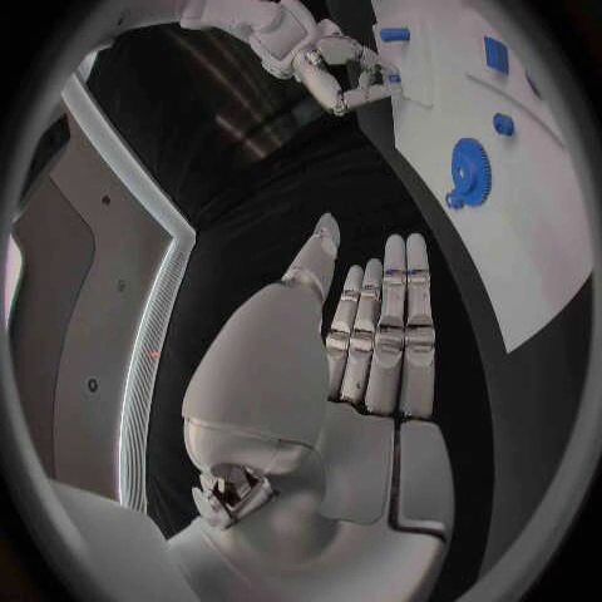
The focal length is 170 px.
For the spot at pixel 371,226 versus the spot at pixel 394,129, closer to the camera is the spot at pixel 394,129.
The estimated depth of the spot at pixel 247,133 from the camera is 34.4 inches.
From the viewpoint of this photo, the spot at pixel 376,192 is 28.6 inches away.
